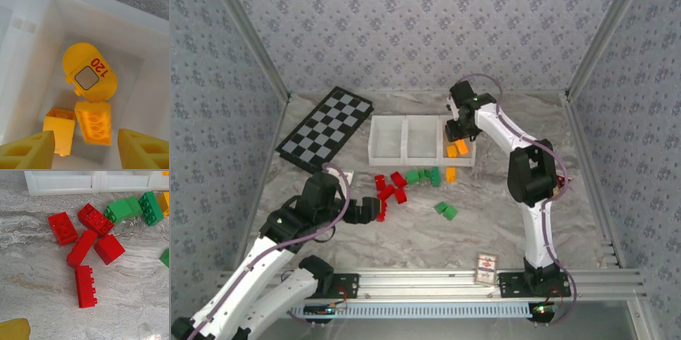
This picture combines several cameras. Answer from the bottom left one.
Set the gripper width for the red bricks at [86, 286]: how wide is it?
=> I'd put it at 0.024 metres.
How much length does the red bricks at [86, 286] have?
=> Somewhere around 0.063 metres.
